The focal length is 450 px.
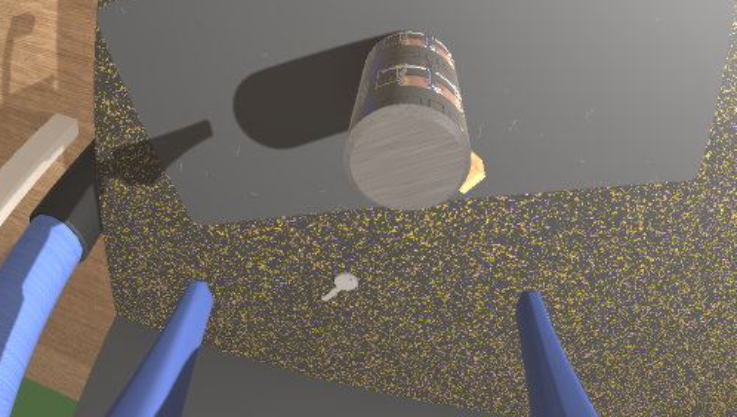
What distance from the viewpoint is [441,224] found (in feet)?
1.35

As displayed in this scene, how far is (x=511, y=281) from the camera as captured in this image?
0.46 m

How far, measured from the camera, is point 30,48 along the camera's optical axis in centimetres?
126.0

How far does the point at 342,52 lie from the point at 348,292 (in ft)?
0.89

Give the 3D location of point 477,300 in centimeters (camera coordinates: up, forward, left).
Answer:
(-10.3, 48.2, -12.1)

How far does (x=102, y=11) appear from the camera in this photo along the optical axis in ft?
0.96

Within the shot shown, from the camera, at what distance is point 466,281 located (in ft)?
1.51

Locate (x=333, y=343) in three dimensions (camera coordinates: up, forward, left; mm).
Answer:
(-175, 562, 46)

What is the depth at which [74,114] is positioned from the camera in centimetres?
144.7

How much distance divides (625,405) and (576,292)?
15.90 inches

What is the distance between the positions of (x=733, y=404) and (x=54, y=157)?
2.17 m

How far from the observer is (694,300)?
46.0 cm

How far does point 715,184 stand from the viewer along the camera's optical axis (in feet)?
1.13

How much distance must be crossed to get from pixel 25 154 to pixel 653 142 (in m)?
1.72
